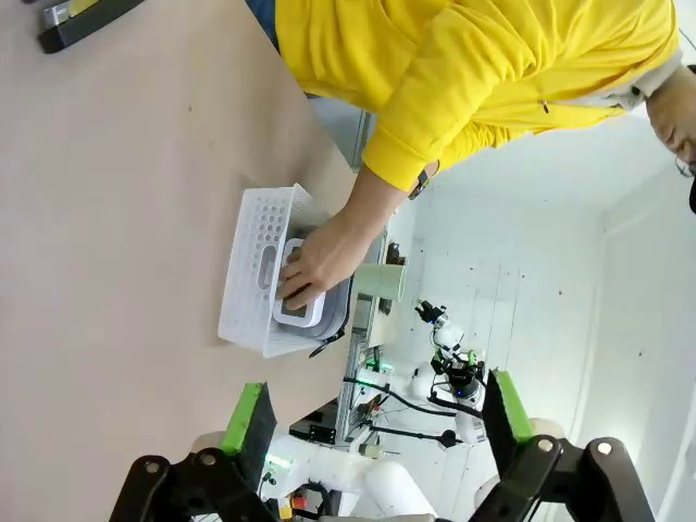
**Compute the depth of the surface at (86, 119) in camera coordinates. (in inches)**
9.5

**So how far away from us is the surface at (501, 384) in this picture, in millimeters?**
119

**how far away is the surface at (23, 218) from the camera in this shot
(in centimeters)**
20.3

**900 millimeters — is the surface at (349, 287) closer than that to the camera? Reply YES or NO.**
YES

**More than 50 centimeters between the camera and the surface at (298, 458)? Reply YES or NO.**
YES

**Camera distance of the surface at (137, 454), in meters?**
0.334

